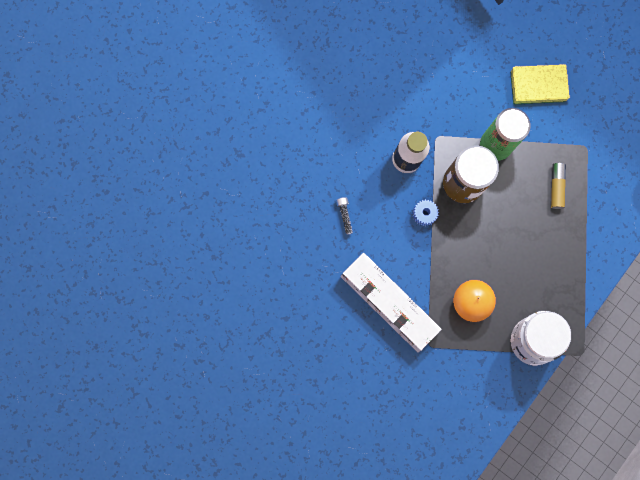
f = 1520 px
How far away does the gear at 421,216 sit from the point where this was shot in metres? The camera is 2.35 metres from the gear at 421,216.
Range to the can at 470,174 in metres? The can at 470,174 sits about 2.26 metres away.
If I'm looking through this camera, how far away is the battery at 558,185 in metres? It's about 2.38 metres away.
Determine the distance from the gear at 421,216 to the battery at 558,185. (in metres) 0.22 metres
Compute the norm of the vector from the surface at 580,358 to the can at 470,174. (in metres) I get 1.08 metres.
